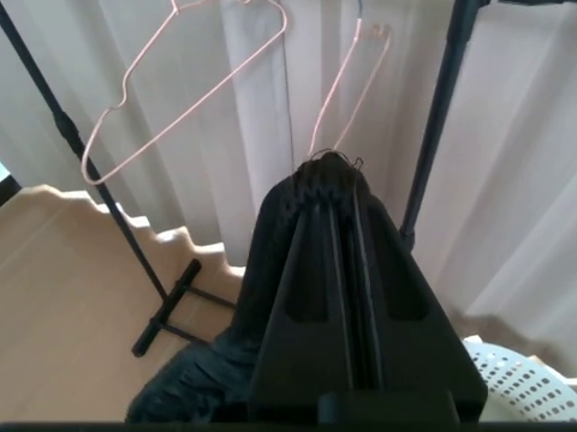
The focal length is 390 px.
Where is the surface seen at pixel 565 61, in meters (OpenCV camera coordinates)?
(0.433, -0.241, 0.581)

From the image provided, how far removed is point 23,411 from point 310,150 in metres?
1.25

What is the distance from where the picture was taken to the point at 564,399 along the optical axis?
95.0 cm

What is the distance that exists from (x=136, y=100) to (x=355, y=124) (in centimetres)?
67.6

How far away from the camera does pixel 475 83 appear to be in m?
0.63

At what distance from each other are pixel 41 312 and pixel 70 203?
556mm

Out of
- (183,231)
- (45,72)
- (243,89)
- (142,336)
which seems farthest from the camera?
(183,231)

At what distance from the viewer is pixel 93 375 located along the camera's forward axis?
4.490 feet

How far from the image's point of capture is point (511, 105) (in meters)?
0.69

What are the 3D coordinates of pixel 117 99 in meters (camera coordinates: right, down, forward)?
(-0.499, -0.344, 1.180)

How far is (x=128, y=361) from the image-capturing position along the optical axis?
138.6cm

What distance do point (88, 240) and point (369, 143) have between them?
1374 millimetres

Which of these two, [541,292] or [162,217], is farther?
[162,217]

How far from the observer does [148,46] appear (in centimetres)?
87.9

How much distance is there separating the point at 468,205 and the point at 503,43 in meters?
0.42

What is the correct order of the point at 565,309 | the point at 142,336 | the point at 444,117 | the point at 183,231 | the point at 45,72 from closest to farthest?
1. the point at 444,117
2. the point at 565,309
3. the point at 45,72
4. the point at 142,336
5. the point at 183,231

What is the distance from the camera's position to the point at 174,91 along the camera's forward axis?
1023 mm

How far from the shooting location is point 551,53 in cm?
59.3

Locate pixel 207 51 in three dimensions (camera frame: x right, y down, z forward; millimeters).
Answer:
(-172, -356, 854)

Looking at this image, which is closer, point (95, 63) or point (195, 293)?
point (95, 63)

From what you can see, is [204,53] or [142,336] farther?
[142,336]

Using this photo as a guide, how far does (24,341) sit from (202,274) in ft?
2.16

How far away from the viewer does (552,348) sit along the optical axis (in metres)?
1.13
